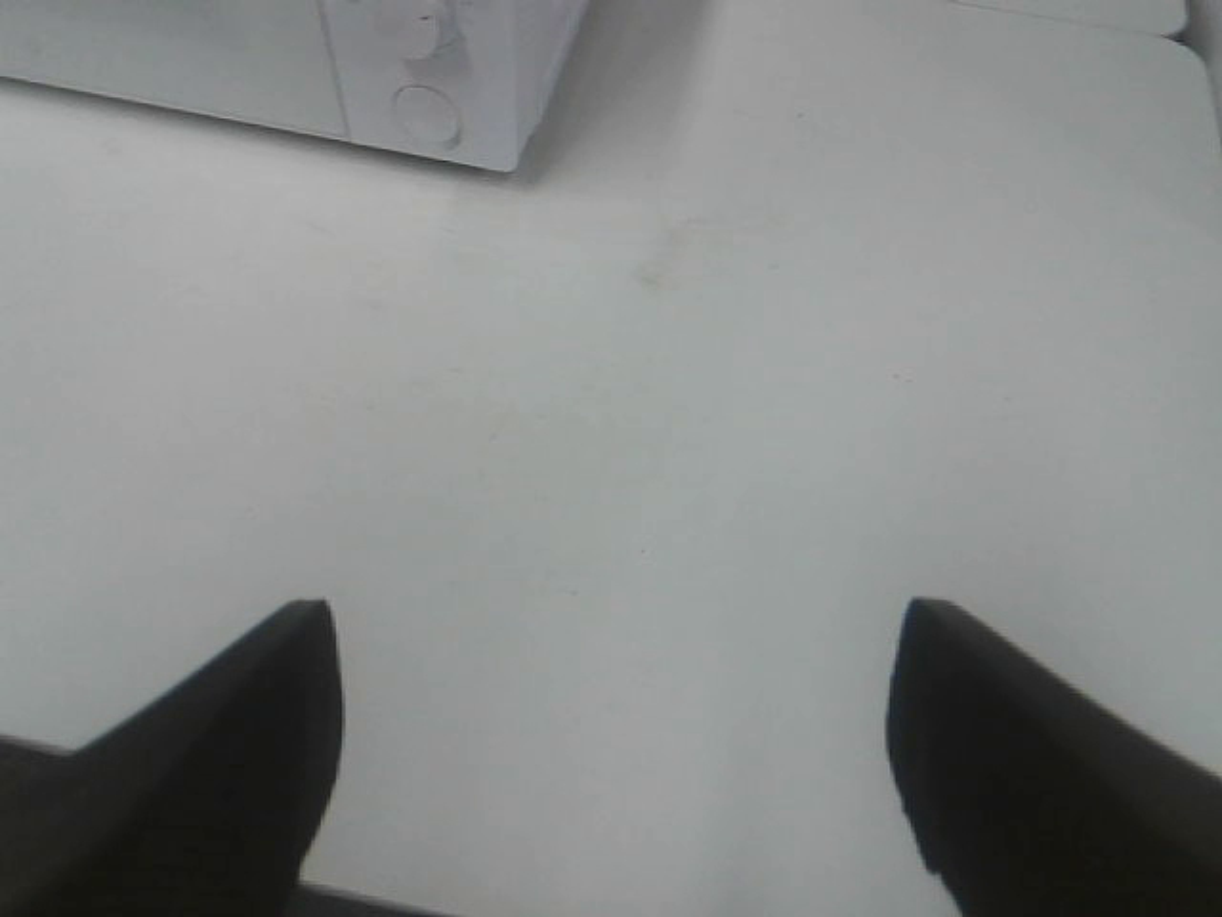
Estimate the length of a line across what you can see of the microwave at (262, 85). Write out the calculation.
Real size ≈ 26.9 cm
Edge pixels: (52, 85), (554, 85)
Apparent size = 554 - 52 = 502 px
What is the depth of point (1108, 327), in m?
0.492
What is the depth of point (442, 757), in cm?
35.3
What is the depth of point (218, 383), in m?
0.442
